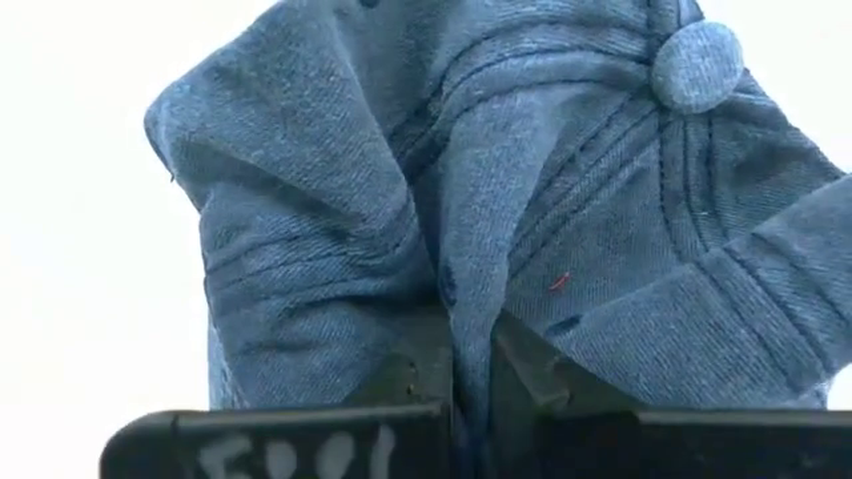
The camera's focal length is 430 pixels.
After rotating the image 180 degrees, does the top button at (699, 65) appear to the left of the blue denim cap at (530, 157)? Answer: yes
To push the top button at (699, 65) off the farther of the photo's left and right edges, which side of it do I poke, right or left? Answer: right
